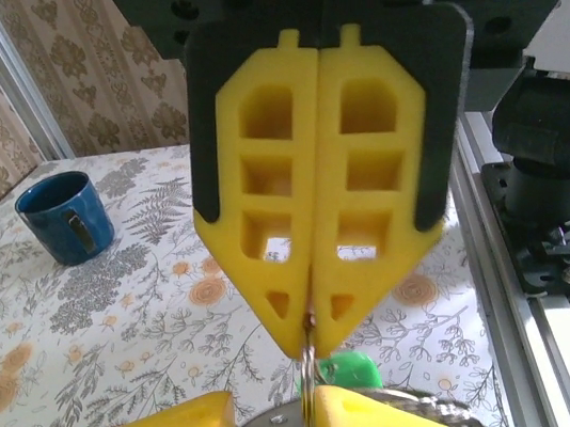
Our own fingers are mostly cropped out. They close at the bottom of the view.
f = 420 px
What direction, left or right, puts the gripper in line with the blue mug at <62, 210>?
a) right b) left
b
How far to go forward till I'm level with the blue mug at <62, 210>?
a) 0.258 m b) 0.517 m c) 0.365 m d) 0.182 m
c
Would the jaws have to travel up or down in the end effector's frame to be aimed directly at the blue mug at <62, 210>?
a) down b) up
a
